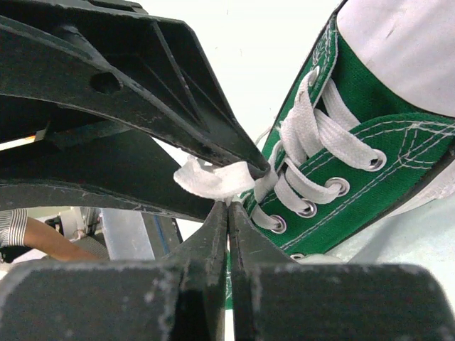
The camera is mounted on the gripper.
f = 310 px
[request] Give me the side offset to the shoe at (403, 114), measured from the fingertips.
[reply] 2.4 in right
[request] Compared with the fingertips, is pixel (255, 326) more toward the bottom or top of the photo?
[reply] bottom
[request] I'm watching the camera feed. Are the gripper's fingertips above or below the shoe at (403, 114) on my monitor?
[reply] below
